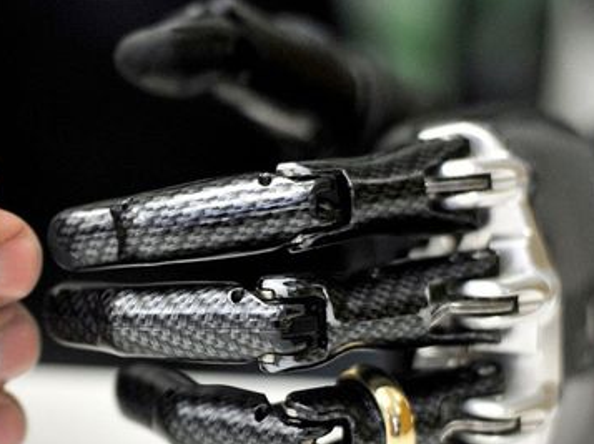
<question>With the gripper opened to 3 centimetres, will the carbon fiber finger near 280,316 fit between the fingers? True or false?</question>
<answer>true</answer>
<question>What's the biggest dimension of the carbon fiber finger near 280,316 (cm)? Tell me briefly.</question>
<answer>It measures roughly 9.0 centimetres.</answer>
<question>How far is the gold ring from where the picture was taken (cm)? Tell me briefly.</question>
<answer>The depth is 35.2 centimetres.</answer>
